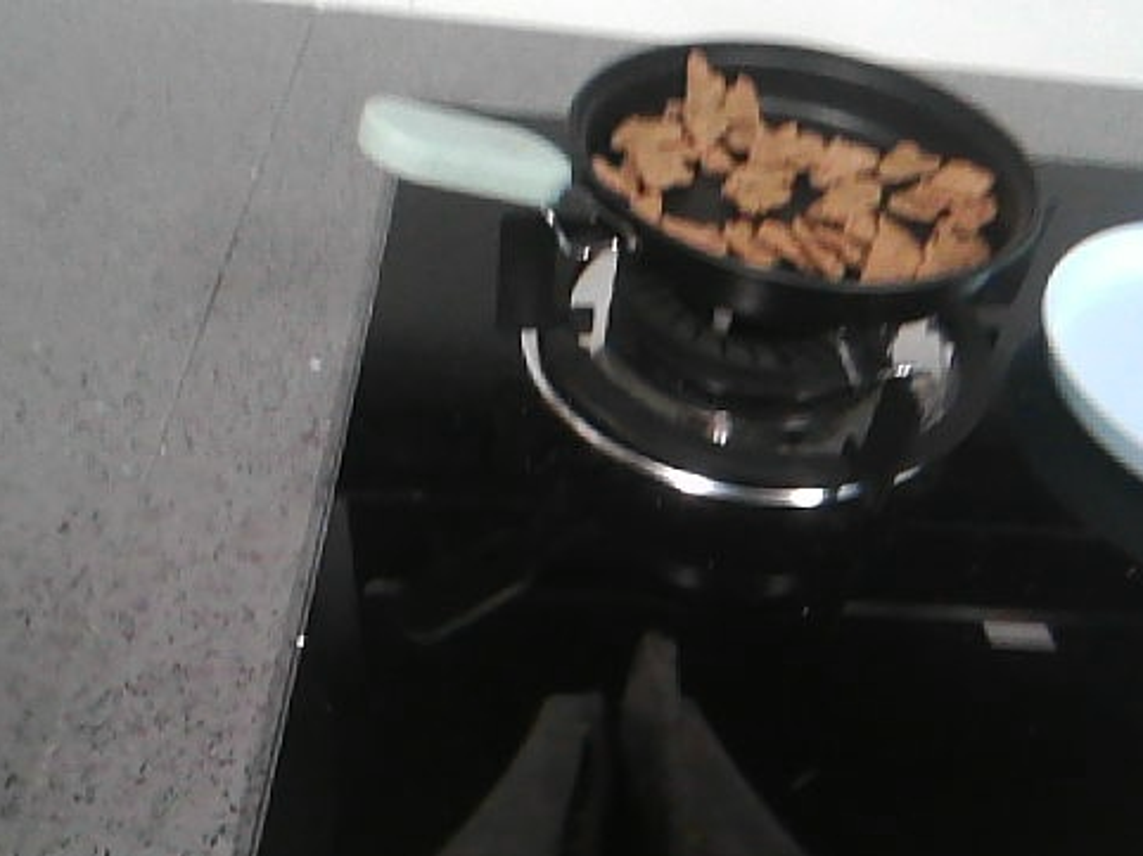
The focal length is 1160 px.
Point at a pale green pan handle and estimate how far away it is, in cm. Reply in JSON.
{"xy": [428, 143], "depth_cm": 32.3}
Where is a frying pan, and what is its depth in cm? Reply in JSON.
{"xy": [876, 105], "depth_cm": 45.0}
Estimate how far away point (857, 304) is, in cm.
35.1
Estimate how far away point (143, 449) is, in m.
0.39
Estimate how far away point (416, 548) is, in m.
0.37
